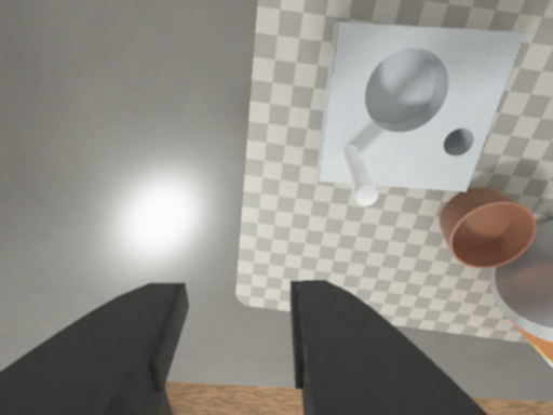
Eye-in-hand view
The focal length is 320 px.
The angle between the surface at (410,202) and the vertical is 90 deg.
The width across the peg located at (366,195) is 0.8 cm.
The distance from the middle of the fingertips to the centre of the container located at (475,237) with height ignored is 12.2 cm.
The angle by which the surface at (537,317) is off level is 90 deg.
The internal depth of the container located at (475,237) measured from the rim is 1.6 cm.
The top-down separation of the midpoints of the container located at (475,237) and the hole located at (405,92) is 9.1 cm.
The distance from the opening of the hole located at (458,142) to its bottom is 1.7 cm.
